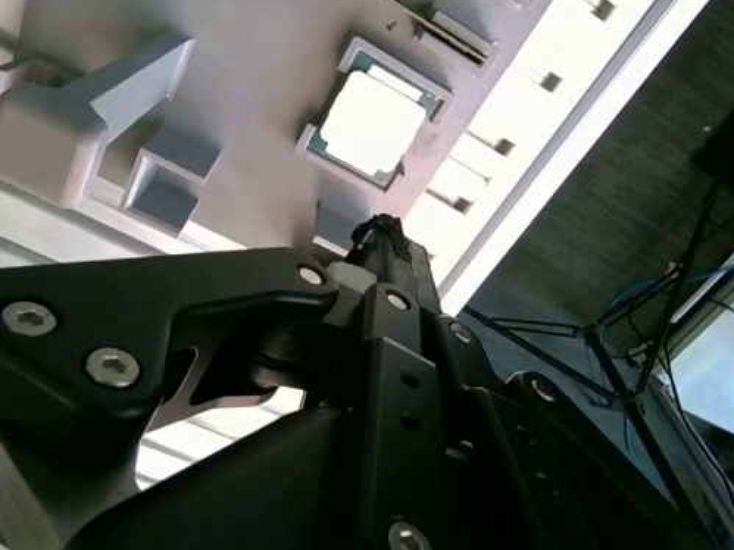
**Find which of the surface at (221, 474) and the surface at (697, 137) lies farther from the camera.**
surface at (697, 137)

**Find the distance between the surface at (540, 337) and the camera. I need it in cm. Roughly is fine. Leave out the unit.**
134

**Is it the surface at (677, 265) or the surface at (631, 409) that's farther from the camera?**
surface at (677, 265)

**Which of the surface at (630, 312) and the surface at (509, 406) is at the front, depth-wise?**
surface at (509, 406)

